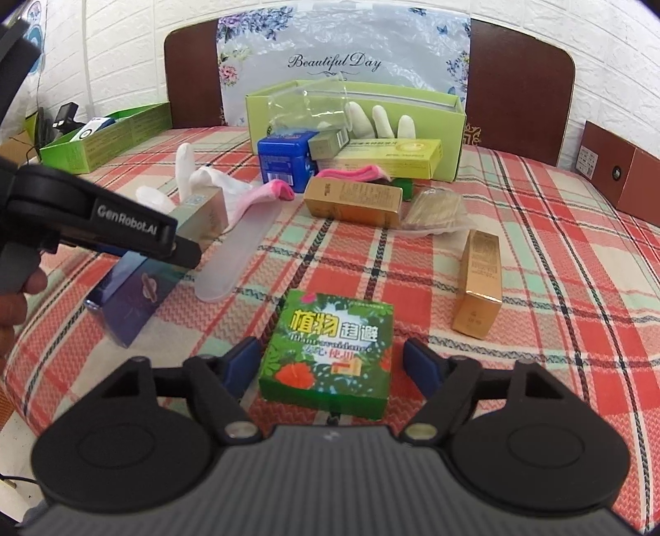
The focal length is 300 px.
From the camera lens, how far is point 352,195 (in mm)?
244

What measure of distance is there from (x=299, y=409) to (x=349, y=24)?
0.559m

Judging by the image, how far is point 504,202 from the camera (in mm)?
313

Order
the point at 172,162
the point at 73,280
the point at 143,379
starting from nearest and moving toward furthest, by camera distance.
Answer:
the point at 143,379
the point at 73,280
the point at 172,162

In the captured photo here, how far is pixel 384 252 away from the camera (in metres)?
0.234

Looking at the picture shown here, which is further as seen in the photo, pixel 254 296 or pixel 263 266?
pixel 263 266

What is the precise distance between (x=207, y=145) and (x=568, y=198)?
1.868 feet

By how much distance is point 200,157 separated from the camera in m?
0.416

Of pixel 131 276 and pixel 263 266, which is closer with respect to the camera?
pixel 131 276

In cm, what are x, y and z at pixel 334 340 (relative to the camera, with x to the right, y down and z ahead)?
(0.2, 3.6, 14.6)

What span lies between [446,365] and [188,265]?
0.158m

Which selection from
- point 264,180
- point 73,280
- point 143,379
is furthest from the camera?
point 264,180

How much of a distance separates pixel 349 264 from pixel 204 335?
0.112 meters

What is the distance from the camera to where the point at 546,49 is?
1.073 ft

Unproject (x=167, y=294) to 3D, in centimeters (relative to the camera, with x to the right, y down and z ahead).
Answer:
(-11.2, 1.9, 19.0)

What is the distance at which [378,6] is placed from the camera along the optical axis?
1.235 ft

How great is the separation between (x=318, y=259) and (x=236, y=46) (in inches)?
20.41

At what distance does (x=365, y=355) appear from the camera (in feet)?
0.458

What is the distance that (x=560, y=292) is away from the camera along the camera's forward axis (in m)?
0.197

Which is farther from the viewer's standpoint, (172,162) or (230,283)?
(172,162)

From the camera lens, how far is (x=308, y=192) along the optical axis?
0.252 metres

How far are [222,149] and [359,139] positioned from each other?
0.232m

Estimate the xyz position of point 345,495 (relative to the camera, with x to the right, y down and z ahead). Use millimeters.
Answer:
(3, 37, 40)
